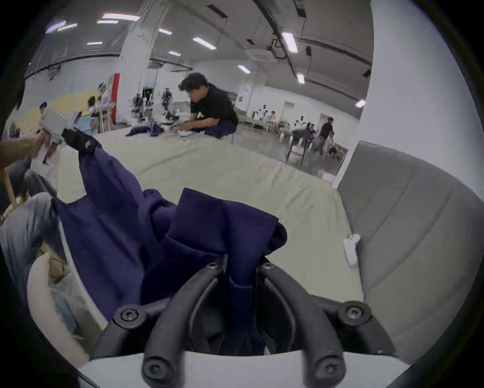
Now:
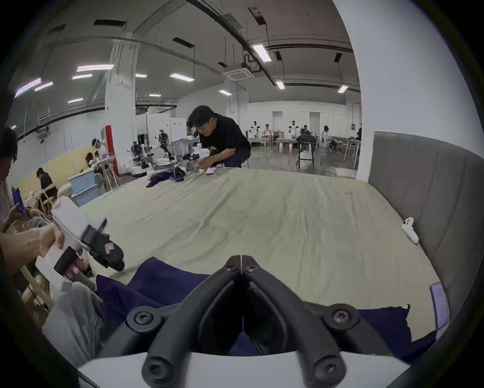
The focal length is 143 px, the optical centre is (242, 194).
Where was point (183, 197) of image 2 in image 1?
[145, 149]
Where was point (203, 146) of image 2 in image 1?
[191, 111]
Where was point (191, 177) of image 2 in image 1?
[166, 135]
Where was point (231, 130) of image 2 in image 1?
[219, 101]
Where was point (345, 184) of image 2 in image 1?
[310, 180]
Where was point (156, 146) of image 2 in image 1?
[158, 102]
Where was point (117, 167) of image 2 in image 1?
[115, 115]
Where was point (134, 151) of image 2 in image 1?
[135, 103]
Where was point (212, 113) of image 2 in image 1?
[205, 81]
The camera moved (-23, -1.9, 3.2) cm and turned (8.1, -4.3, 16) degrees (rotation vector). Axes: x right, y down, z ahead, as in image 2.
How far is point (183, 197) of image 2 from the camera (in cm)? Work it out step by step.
Match in image 1: (145, 149)
Lens distortion: too large to triangulate
Estimated depth ≈ 70.1 cm
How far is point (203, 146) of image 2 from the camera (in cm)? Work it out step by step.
Match in image 1: (191, 111)
Lens distortion: too large to triangulate
Estimated depth ≈ 149.1 cm
